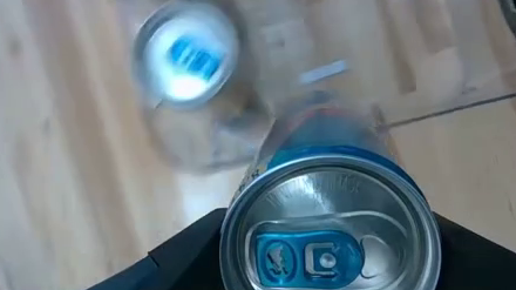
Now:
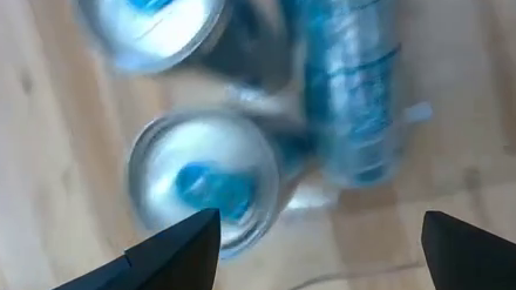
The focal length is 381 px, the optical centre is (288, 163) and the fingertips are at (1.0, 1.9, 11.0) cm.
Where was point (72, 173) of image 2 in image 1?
[51, 121]
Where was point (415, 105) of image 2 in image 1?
[335, 62]
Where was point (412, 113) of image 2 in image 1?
[332, 67]
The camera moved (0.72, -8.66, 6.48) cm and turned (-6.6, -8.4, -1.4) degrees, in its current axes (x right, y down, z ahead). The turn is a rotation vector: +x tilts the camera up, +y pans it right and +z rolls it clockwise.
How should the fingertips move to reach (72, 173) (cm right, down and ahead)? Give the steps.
In image 1: (51, 121)
Lens distortion: small
Corrected for the turn = (51, 121) rotated by (6.6, 8.4, 1.4) degrees = (120, 76)
Parallax in y = 76 - 173 = -97 px
Pixels from centre = 76 - 163 = -87 px
Depth = (focal length * move down - pixels from centre * move ahead) / parallax = (381 * (-8.66) - (-87) * 6.48) / (-97) = (-3299.46 - (-563.76)) / (-97) = -2735.7 / (-97) = 28.2 cm
Right of the camera: about -16.2 cm
Down from the camera: about 0.7 cm
From the fingertips = (right, down, depth) - fingertips = (-16.2, 0.7, 28.2) - (1.0, 1.9, 11.0) = (-17.2, -1.2, 17.2) cm
Is that point where the fingertips would close? no
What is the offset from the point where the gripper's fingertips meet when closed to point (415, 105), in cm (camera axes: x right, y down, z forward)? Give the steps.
In image 1: (335, 62)
Lens distortion: small
Corrected for the turn = (335, 62) rotated by (6.6, 8.4, 1.4) degrees = (400, 11)
Parallax in y = 11 - 105 = -94 px
Pixels from centre = 11 - 163 = -152 px
Depth = (focal length * move down - pixels from centre * move ahead) / parallax = (381 * (-8.66) - (-152) * 6.48) / (-94) = (-3299.46 - (-984.96)) / (-94) = -2314.5 / (-94) = 24.6 cm
Right of the camera = (x - centre x) * depth / focal length = (415 - 288) * 24.6 / 381 = 8.2 cm
Down from the camera = (y - centre y) * depth / focal length = (105 - 163) * 24.6 / 381 = -3.7 cm
From the fingertips = (right, down, depth) - fingertips = (8.2, -3.7, 24.6) - (1.0, 1.9, 11.0) = (7.2, -5.6, 13.6) cm
Is that point where the fingertips would close? no
